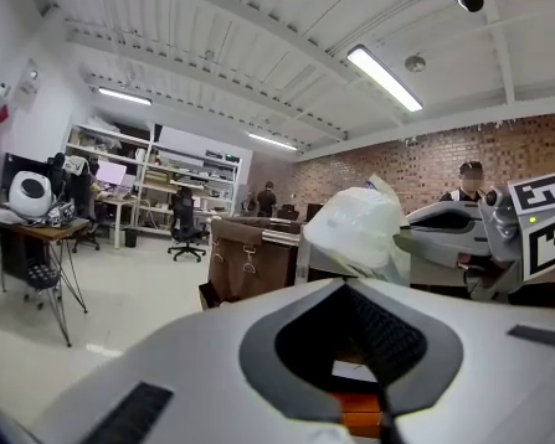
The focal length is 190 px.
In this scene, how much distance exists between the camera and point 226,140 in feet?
13.338

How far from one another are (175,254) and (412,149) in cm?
391.7

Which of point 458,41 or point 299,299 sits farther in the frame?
point 458,41

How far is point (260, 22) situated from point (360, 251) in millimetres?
2061

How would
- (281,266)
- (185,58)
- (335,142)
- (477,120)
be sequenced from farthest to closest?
(335,142)
(185,58)
(477,120)
(281,266)

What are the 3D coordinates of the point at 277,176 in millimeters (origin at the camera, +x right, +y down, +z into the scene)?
(-25, -1109, 4606)

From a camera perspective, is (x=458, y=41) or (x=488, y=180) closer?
(x=458, y=41)

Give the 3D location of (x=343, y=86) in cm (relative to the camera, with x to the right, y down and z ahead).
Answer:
(75.3, -173.7, 189.2)

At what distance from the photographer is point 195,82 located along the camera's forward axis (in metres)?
2.520

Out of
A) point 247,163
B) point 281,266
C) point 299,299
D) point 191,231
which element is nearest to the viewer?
point 299,299

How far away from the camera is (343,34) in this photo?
114.6 cm

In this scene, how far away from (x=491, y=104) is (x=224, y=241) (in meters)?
2.994

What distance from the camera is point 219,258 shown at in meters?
0.490

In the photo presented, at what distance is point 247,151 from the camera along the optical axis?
432.6 cm

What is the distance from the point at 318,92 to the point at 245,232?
2.647m

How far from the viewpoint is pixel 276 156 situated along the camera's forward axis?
4.457 metres

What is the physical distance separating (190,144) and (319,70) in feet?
10.488

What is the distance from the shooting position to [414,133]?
2.016m

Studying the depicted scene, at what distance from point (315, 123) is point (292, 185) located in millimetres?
1846

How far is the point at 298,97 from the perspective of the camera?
2.494m

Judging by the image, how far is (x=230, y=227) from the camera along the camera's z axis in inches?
17.48

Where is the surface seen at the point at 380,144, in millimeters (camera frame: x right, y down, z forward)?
(1655, -1267, 2569)

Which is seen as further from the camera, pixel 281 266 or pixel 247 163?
pixel 247 163
